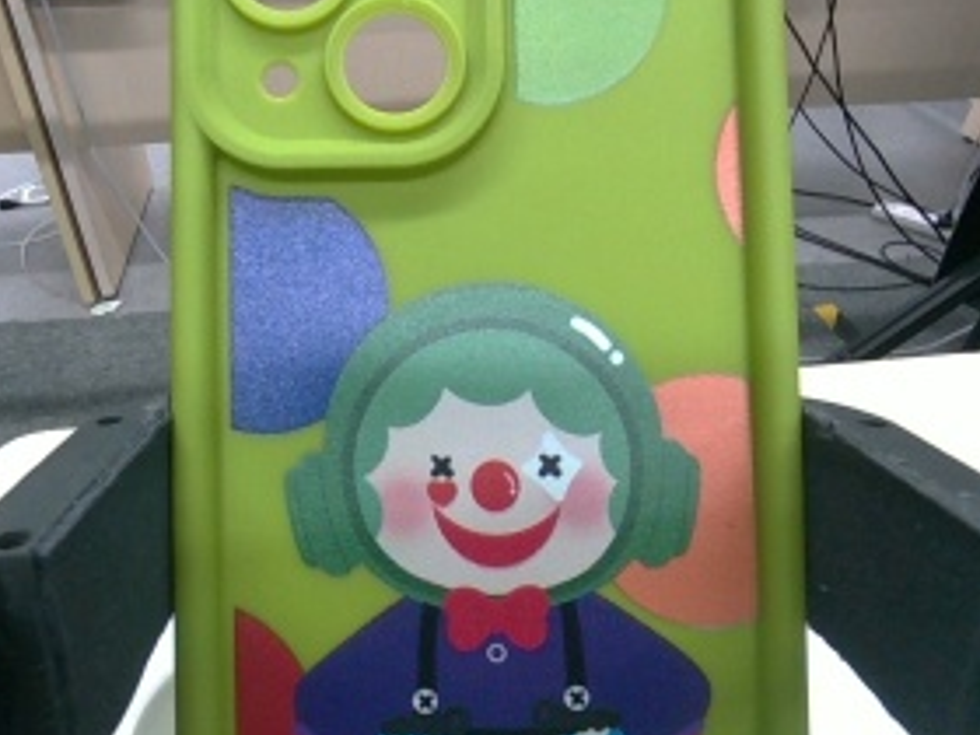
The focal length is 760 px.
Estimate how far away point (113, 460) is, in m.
0.071
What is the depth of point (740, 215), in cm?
8.3
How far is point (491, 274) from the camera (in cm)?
8.2
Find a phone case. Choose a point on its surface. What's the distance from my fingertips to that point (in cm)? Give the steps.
Where the fingertips would meet: at (485, 429), depth ≈ 11.2 cm
Phone case: at (484, 379), depth ≈ 8.1 cm
Ahead = object depth - fingertip depth = 8.1 - 11.2 = -3.1 cm
Right of the fingertips ≈ -0.3 cm
Down from the fingertips ≈ -0.7 cm
Straight-line distance = √(ahead² + right² + down²) = √((-3.1)² + (-0.3)² + (-0.7)²) = 3.2 cm
